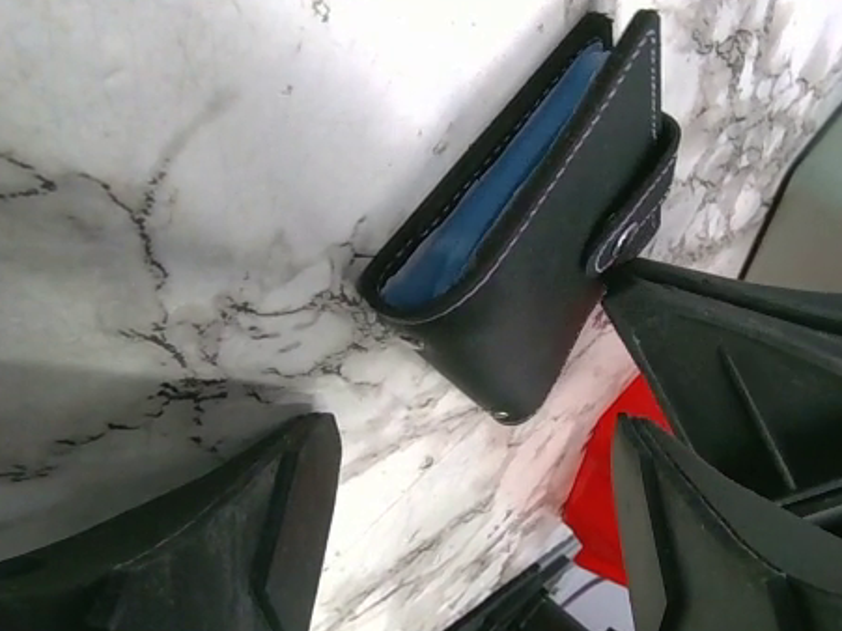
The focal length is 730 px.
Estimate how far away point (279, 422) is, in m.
0.140
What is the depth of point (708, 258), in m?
0.397
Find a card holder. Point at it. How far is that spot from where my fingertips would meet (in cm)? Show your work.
Where the fingertips would meet: pixel (471, 432), depth ≈ 14.9 cm
Card holder: pixel (527, 238), depth ≈ 14.1 cm
Ahead = object depth - fingertip depth = 14.1 - 14.9 = -0.8 cm
Right of the fingertips ≈ 1.1 cm
Down from the fingertips ≈ -3.8 cm
Total distance = √(ahead² + right² + down²) = √((-0.8)² + 1.1² + (-3.8)²) = 4.0 cm
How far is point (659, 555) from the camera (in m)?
0.111
